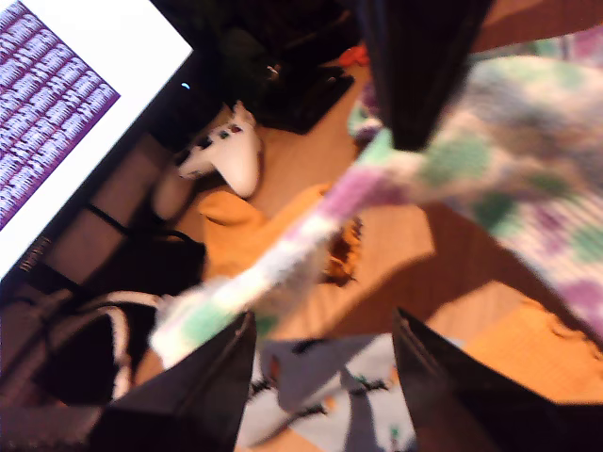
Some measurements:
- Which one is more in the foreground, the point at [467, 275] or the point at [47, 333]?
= point at [467, 275]
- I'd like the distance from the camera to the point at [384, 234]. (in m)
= 0.312
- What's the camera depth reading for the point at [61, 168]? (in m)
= 0.368
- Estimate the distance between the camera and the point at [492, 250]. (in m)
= 0.256
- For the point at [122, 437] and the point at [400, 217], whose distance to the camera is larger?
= point at [400, 217]
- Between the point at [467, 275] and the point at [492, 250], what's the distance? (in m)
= 0.021
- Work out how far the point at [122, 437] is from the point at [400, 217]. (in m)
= 0.273
